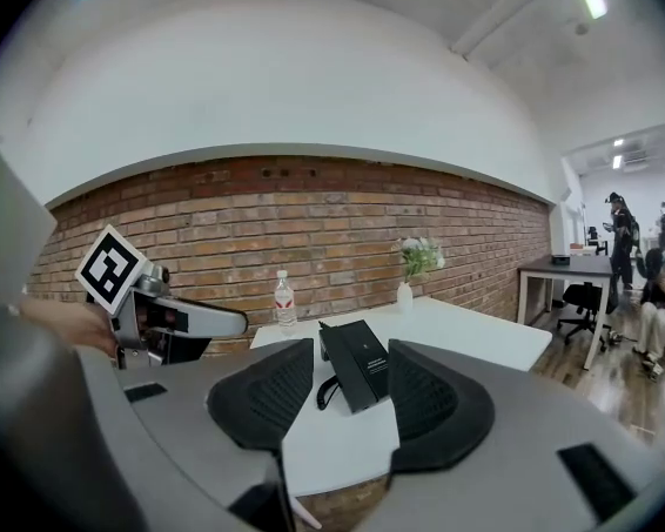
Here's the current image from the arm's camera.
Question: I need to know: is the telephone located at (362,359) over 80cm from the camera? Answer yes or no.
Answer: no

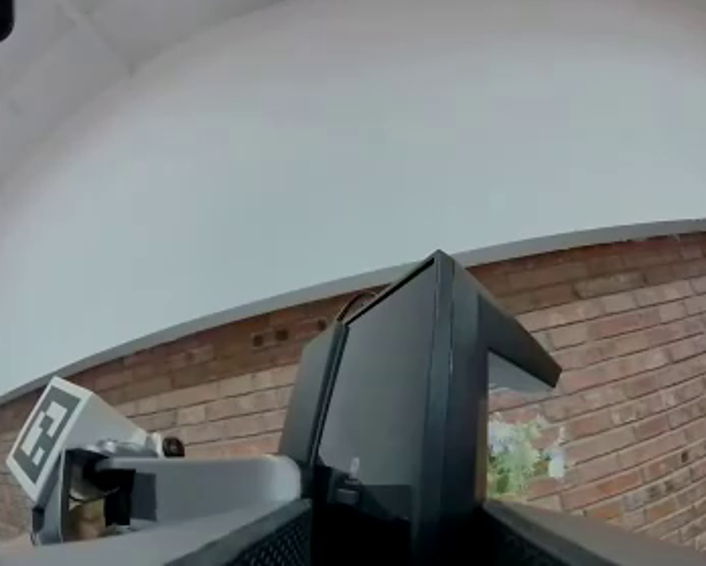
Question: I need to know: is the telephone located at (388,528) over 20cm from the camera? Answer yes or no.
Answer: no

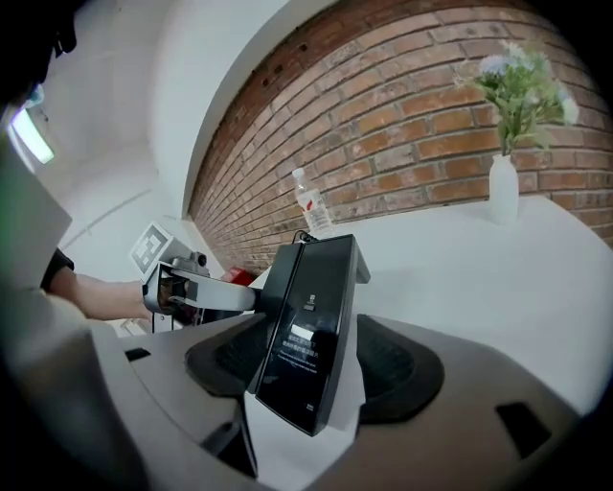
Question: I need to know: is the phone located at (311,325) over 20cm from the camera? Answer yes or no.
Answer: no

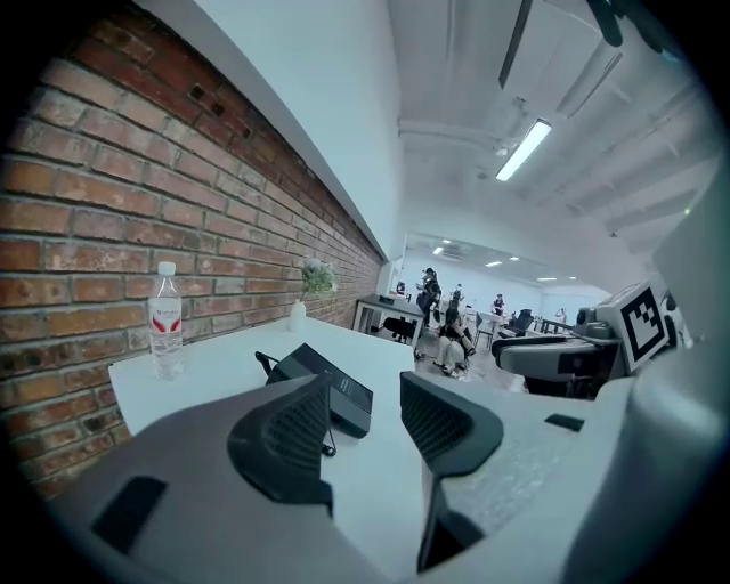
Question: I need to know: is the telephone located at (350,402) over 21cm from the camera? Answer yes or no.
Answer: yes

